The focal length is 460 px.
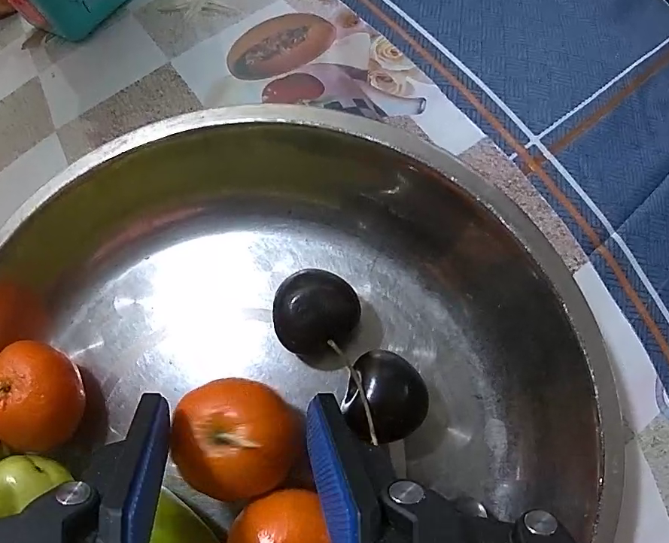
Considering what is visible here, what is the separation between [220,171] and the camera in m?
0.155

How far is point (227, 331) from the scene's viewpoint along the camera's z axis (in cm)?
15.6

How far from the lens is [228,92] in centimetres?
18.9

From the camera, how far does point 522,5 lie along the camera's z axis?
0.201m

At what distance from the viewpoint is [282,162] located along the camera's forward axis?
15.2 cm

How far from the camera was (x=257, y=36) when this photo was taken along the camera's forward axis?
0.657 ft

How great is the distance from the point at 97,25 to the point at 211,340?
0.668 feet

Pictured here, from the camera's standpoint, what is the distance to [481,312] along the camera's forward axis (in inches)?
5.60

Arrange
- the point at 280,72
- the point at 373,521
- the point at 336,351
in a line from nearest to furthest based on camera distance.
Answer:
the point at 373,521
the point at 336,351
the point at 280,72

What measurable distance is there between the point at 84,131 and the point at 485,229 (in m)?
0.179

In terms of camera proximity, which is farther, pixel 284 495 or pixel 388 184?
pixel 388 184

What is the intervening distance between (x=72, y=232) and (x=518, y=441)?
171 millimetres

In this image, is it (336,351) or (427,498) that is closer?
(427,498)

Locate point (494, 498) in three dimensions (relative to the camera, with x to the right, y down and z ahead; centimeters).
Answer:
(5.5, 7.0, 12.9)

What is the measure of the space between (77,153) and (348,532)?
194mm

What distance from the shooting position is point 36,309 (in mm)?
150

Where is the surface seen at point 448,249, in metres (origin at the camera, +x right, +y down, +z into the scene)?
(0.036, -0.007, 0.144)
